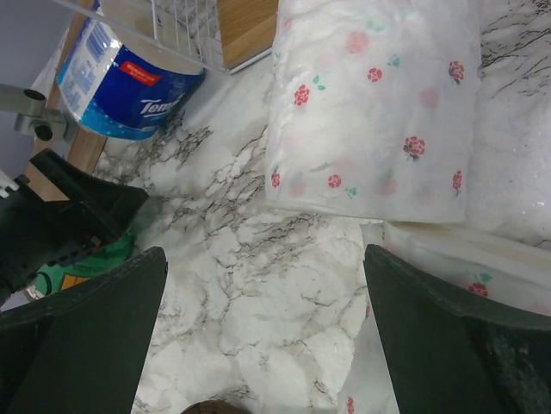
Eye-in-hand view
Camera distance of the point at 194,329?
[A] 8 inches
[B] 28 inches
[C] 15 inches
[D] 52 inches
[C]
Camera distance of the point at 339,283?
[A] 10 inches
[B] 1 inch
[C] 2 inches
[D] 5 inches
[A]
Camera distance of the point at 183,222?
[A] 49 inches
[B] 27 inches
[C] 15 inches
[C]
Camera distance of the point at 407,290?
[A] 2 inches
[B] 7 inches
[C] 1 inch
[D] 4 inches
[D]
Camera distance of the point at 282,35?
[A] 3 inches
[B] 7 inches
[B]
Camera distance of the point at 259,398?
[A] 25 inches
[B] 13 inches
[B]
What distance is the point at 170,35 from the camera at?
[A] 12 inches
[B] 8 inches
[A]
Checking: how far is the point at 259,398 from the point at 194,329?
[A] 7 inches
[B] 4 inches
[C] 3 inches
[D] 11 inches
[B]
